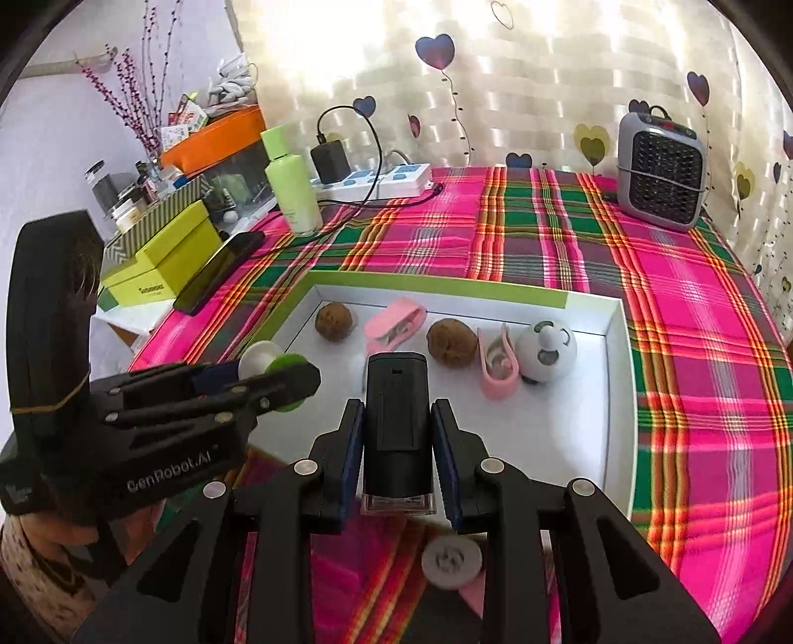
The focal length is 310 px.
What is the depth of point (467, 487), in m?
0.070
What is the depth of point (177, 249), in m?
0.373
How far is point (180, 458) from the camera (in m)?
0.072
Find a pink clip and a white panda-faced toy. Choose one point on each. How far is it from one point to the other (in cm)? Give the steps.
Pink clip: pixel (499, 379), depth ≈ 16.4 cm
White panda-faced toy: pixel (546, 349), depth ≈ 16.1 cm
Gap in the image plane ≈ 3.3 cm
Depth gap = 16.4 − 16.1 = 0.3 cm
Total distance = √(gap in the image plane² + depth gap²) = √(3.3² + 0.3²) = 3.3 cm
